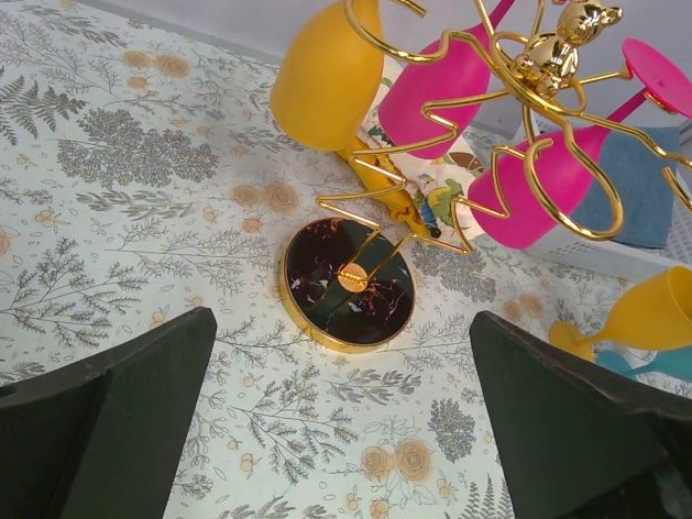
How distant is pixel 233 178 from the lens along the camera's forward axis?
485 millimetres

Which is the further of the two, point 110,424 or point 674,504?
point 110,424

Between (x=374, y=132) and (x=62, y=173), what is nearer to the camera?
(x=62, y=173)

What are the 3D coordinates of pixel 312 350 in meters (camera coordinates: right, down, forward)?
(-0.033, 0.090, 0.423)

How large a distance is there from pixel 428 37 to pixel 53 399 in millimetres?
679

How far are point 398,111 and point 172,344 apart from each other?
12.98 inches

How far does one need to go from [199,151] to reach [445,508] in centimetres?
45.1

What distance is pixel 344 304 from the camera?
1.444 ft

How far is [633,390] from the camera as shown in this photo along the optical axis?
0.080m

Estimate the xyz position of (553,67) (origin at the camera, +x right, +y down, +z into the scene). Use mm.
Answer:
(113, -105, 231)

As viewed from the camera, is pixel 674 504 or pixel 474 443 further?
pixel 474 443

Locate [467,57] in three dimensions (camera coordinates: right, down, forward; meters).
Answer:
(0.100, -0.166, 0.351)

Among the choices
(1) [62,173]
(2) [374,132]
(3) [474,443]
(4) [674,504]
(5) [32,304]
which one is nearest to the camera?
(4) [674,504]

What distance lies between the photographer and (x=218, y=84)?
0.545m

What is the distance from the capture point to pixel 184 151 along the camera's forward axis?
476 millimetres

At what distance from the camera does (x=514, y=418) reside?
0.365ft

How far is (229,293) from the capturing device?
0.417m

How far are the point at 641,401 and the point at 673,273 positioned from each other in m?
0.489

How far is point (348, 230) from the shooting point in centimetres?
48.9

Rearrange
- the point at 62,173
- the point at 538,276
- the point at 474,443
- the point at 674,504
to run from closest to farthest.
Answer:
the point at 674,504, the point at 62,173, the point at 474,443, the point at 538,276

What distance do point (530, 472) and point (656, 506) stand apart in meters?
0.040

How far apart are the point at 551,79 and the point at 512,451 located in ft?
0.671

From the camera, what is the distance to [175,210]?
1.430ft
